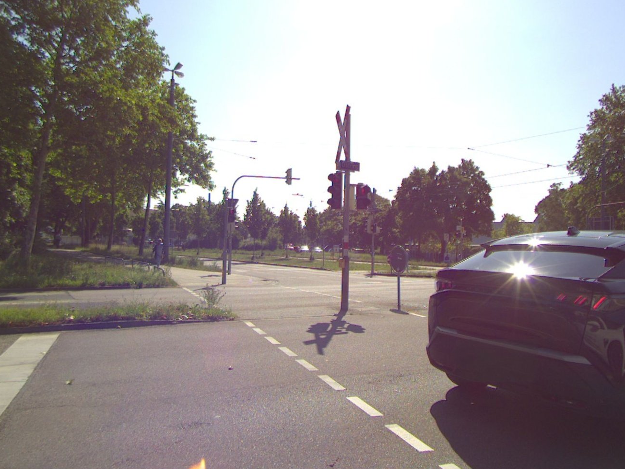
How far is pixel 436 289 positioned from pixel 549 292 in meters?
0.86

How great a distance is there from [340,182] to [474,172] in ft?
189

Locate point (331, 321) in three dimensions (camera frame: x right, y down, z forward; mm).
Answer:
(324, 1500, 8508)

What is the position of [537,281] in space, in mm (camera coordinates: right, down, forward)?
(1554, 313, 3485)

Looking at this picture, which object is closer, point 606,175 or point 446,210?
point 606,175

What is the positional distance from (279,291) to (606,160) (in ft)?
154

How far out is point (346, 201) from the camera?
1120 cm

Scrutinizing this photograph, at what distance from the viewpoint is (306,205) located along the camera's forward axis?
5457cm

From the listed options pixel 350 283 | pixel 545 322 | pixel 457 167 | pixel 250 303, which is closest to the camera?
pixel 545 322

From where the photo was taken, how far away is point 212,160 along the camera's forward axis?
3470 centimetres

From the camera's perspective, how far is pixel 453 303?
13.1ft

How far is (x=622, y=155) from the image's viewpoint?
163 feet

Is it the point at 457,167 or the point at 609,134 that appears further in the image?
the point at 457,167

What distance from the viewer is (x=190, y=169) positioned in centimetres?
3640

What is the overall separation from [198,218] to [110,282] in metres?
43.0

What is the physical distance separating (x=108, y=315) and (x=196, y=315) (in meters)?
1.50

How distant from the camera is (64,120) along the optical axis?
16.5m

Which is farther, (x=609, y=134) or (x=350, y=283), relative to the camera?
(x=609, y=134)

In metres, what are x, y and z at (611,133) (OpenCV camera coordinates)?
(28.99, -9.51, 49.71)

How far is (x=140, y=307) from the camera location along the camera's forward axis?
8.12 metres

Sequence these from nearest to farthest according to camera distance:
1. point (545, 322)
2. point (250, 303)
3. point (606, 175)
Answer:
point (545, 322) → point (250, 303) → point (606, 175)

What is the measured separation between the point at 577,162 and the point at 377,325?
2133 inches

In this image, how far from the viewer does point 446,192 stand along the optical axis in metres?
59.0
